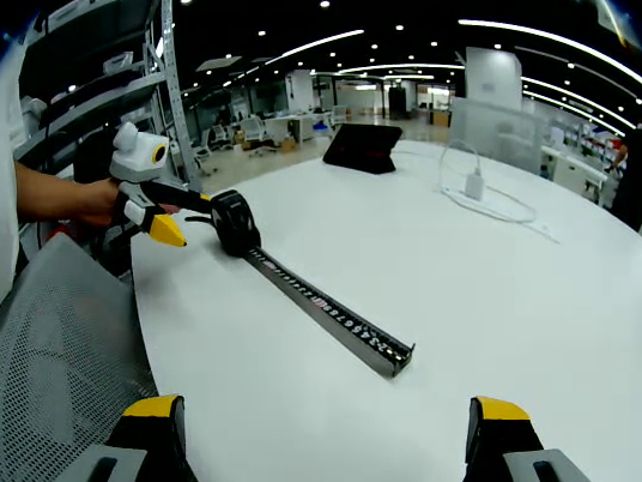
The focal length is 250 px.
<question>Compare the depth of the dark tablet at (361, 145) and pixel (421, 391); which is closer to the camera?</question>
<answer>Pixel (421, 391).</answer>
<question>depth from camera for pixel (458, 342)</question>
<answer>180 mm, roughly.</answer>
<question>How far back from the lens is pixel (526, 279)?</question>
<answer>Approximately 228 mm.</answer>
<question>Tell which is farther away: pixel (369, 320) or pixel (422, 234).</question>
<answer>It would be pixel (422, 234).</answer>
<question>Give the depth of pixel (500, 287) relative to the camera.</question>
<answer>Pixel (500, 287) sits about 225 mm away.</answer>
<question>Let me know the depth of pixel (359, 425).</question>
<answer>Roughly 135 mm from the viewpoint.</answer>
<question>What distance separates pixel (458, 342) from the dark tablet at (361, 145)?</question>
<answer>I'd say 600 mm.</answer>
